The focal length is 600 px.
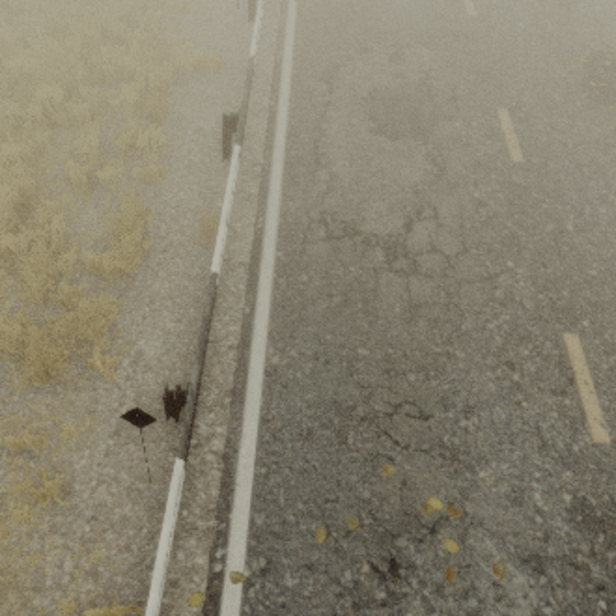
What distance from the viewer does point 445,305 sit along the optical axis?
778 cm

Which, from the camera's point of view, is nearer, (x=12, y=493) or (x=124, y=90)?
(x=12, y=493)

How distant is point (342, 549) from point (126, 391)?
9.82 ft

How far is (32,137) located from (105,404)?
5539mm

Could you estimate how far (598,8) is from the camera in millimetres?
14447

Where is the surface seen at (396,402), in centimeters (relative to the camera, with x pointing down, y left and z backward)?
(107, -93, -669)

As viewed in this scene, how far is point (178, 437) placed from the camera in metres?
6.27

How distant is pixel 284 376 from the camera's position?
6826 mm

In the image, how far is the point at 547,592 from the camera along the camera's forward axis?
5.40 m

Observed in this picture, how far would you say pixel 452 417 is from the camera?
661 cm

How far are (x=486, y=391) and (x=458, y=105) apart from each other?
19.7 feet

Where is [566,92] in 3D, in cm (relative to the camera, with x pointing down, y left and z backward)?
(-359, -431, -1173)

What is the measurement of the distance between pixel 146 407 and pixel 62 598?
87.4 inches

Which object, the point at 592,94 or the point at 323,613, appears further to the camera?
the point at 592,94

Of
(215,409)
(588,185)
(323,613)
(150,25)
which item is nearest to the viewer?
(323,613)

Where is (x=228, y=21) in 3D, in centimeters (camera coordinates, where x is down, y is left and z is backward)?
(-592, 179, -1336)

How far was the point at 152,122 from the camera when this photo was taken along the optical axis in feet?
33.7

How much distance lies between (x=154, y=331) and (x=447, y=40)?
8846mm

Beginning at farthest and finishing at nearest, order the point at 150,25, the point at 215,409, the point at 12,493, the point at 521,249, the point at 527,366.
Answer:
the point at 150,25, the point at 521,249, the point at 527,366, the point at 215,409, the point at 12,493

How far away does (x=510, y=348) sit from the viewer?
24.2 feet

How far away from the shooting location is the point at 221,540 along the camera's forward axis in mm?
5446

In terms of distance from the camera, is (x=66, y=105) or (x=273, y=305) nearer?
(x=273, y=305)

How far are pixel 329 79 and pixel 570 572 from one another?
9022 mm
